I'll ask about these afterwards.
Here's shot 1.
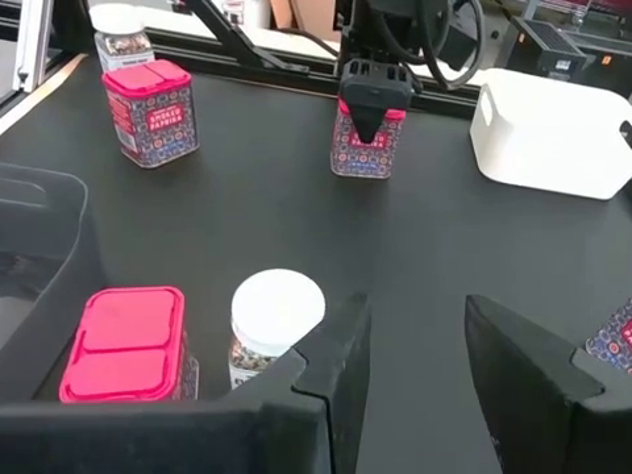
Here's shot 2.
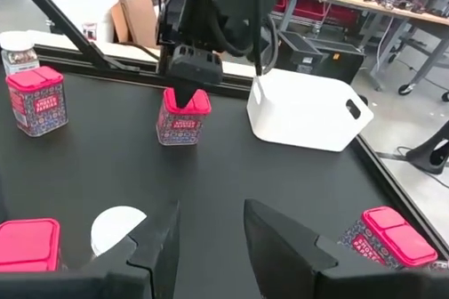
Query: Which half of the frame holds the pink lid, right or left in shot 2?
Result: Left.
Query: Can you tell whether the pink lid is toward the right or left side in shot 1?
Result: Left.
